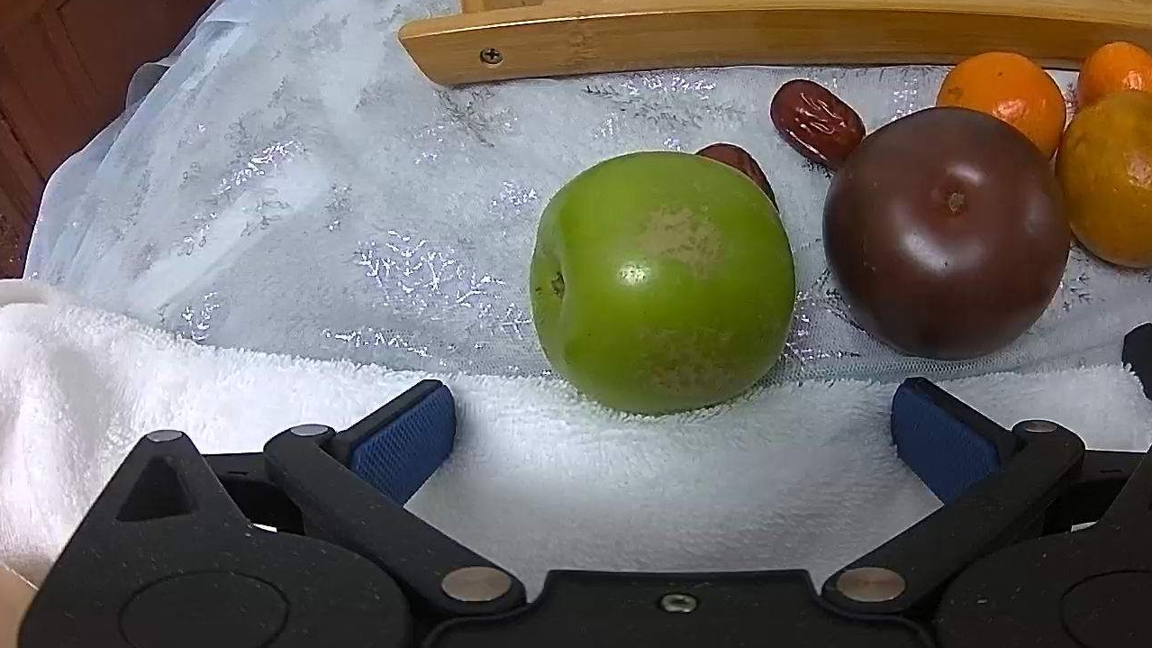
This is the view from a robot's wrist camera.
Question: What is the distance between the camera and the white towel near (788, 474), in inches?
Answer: The white towel near (788, 474) sits about 5.2 inches away.

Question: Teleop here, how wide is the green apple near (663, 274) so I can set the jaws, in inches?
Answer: 2.1 inches, roughly.

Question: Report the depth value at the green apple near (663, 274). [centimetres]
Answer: Estimated at 12.3 centimetres.

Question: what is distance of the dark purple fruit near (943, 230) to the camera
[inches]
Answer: It's roughly 5.6 inches from the lens.

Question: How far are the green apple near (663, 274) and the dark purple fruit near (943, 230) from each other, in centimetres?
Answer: roughly 6.5 centimetres

